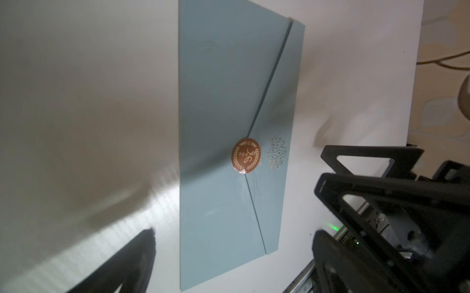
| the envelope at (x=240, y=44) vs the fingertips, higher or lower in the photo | higher |
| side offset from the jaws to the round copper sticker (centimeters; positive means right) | 1.0 |
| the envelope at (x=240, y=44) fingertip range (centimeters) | 12.5 |
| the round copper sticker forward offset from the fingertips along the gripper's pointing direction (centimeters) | 6.4 |
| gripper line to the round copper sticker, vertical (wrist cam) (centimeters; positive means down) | -1.8 |
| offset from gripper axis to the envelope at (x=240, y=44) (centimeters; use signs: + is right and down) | (0.5, -9.6) |
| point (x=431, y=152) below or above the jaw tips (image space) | above |
